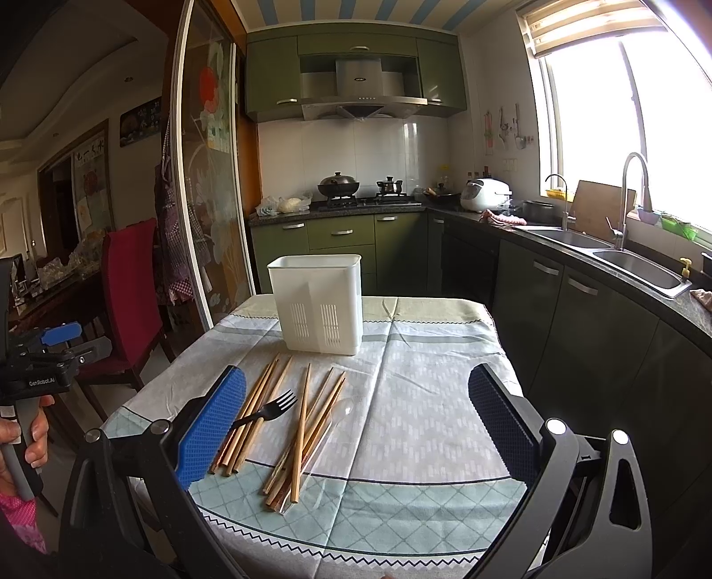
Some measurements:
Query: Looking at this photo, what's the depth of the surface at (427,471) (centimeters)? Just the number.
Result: 24.0
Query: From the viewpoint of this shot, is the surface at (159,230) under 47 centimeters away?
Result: no
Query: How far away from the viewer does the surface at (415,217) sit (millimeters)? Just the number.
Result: 1867
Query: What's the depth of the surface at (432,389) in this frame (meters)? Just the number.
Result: 0.359
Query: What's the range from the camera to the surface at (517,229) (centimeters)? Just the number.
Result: 101.7
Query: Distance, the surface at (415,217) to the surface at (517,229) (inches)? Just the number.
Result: 36.6
